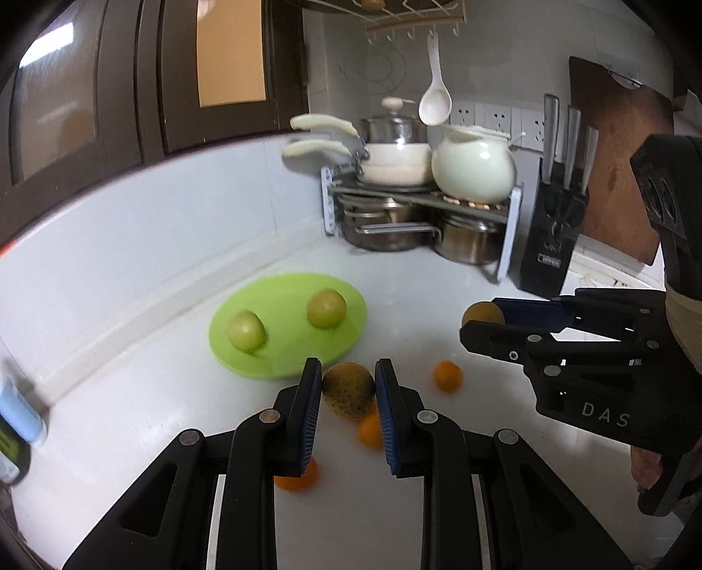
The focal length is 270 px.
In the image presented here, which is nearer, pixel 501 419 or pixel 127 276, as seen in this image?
pixel 501 419

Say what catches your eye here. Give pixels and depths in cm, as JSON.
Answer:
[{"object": "green plate", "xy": [285, 350], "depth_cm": 32.7}, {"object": "brown-yellow spotted fruit", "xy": [349, 390], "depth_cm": 11.7}, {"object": "black knife block", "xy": [555, 245], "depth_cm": 34.3}, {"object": "pot rack", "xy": [420, 198], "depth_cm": 44.4}]

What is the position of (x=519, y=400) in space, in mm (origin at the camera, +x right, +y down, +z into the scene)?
(191, 116, 241)

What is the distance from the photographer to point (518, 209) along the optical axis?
340 mm

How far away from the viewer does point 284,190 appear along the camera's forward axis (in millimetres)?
519

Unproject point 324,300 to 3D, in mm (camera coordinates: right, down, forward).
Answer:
(-31, 4, 340)

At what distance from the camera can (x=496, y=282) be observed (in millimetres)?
442

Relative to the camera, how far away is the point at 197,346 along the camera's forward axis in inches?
13.58

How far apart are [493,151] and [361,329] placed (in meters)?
0.344

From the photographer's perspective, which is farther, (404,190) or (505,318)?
(404,190)

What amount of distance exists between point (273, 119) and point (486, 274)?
1.828 feet

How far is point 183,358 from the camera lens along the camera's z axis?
324 millimetres

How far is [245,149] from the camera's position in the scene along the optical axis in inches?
16.31

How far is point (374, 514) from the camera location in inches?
6.56

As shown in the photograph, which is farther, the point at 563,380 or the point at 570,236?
the point at 570,236

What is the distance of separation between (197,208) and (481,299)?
0.499 m

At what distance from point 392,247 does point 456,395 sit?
351mm

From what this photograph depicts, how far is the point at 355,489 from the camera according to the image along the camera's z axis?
187mm
